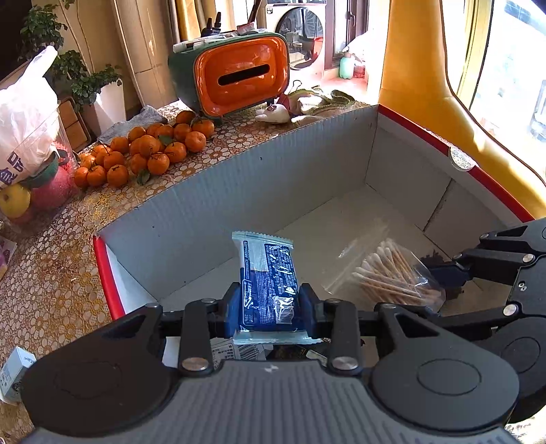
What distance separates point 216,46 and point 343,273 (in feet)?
1.194

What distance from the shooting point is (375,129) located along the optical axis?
245mm

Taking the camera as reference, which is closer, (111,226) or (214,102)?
(111,226)

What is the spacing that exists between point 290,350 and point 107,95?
5.121ft

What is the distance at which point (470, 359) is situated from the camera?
0.048 m

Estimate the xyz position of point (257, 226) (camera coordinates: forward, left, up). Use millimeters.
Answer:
(240, 12, 1)

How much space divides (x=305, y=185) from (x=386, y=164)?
10.2 centimetres

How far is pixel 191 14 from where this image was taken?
3.003 ft

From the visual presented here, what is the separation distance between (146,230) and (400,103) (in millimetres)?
628

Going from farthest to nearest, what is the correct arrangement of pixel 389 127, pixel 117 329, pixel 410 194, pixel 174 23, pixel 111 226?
pixel 174 23 → pixel 410 194 → pixel 389 127 → pixel 111 226 → pixel 117 329

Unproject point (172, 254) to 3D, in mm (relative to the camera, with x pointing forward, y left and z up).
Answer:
(196, 79, -22)

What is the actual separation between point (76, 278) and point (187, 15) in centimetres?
131.1

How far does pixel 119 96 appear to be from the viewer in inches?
47.06

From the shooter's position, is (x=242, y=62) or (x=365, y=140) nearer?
(x=365, y=140)

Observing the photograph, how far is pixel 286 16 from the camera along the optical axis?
119.3 cm

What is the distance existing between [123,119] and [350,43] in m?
2.061

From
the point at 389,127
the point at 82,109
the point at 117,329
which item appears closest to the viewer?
the point at 117,329

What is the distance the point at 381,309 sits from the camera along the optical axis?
0.089 metres

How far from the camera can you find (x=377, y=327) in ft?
0.281

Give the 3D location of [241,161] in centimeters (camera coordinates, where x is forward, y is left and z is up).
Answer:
(18.1, 2.1, 4.8)

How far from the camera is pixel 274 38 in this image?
35.7cm

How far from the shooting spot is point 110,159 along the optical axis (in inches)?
13.66

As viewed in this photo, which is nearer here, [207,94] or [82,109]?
[207,94]
